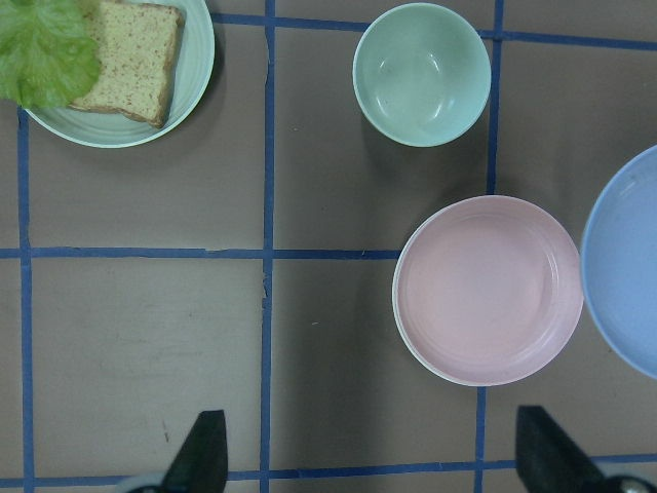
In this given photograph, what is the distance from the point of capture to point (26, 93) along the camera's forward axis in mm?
444

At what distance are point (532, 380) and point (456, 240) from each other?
0.617ft

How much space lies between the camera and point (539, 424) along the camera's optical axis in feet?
0.431

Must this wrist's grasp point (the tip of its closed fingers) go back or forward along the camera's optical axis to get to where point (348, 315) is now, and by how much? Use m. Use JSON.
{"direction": "forward", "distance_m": 0.360}

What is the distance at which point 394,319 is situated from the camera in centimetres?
52.5

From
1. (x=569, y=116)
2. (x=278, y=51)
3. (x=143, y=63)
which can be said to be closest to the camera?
(x=143, y=63)

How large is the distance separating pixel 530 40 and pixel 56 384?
0.627 metres

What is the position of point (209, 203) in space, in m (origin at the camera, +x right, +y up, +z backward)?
(-0.127, 0.047, -0.499)

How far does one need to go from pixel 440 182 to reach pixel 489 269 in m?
0.110

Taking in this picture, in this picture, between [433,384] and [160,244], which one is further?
[433,384]

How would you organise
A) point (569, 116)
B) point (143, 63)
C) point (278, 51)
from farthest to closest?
point (569, 116), point (278, 51), point (143, 63)

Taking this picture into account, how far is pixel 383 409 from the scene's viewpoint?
0.530 metres

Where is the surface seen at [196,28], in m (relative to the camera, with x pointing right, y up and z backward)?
(-0.135, 0.221, -0.478)

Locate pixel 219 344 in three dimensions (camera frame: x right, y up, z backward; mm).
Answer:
(-119, -103, -508)

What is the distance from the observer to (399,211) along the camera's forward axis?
0.519 metres

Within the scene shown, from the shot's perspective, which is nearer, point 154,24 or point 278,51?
point 154,24

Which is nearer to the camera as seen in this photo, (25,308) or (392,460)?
(25,308)

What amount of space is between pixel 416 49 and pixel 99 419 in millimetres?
511

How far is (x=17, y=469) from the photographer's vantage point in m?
0.494

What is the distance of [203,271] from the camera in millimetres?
502

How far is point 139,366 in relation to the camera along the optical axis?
0.500m

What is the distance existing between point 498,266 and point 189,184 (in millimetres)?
344

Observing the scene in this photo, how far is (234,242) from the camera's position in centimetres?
50.4

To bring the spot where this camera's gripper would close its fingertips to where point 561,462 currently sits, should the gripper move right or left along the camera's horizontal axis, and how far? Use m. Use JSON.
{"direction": "right", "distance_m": 0.044}

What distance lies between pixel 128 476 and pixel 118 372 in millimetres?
113

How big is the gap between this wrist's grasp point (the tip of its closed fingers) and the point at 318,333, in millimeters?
361

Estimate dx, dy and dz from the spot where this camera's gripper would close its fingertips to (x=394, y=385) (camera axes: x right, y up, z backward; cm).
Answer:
(5.8, -9.5, -36.9)
